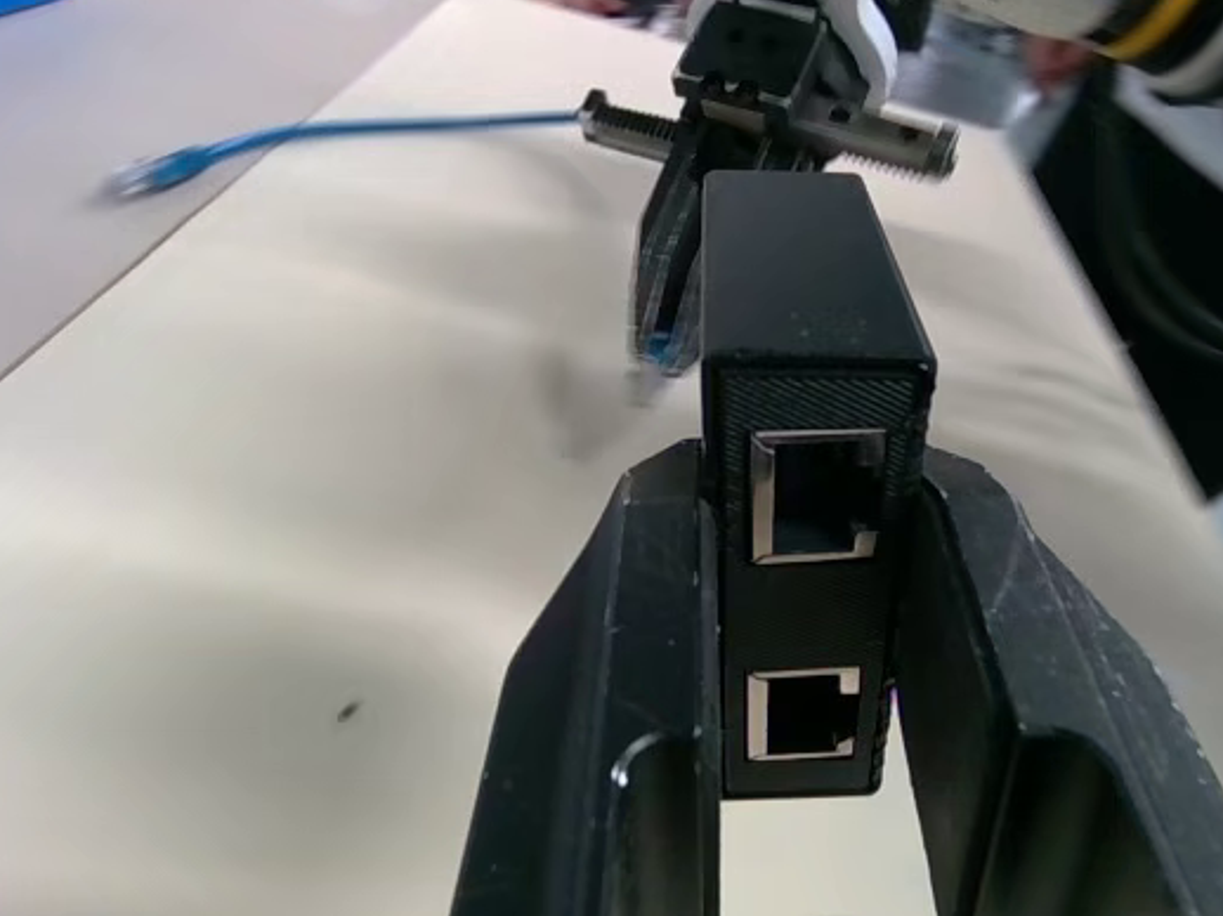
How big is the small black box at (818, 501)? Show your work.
Physical span ~ 6.7 cm
Endpoints: (818, 175), (818, 794)
Span in the image = 794 - 175 = 619 px
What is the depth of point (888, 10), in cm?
28.1
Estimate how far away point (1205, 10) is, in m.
0.302
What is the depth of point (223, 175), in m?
0.364
